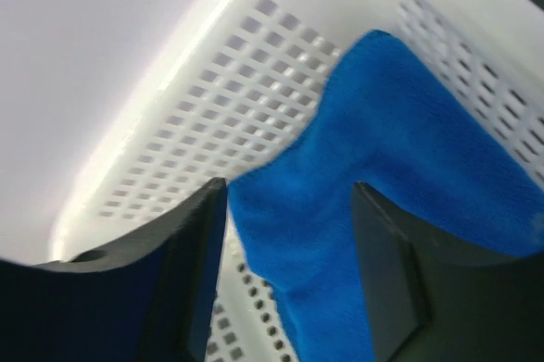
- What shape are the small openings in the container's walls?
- The openings look roughly rectangular with rounded corners.
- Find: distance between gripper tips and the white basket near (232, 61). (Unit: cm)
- 6.5 cm
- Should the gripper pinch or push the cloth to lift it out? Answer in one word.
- Pinch
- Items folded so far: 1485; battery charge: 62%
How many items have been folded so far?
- So far, 1485 items have been folded.
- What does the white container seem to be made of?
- Perforated plastic
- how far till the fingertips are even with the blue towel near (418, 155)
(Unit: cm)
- 1.4 cm
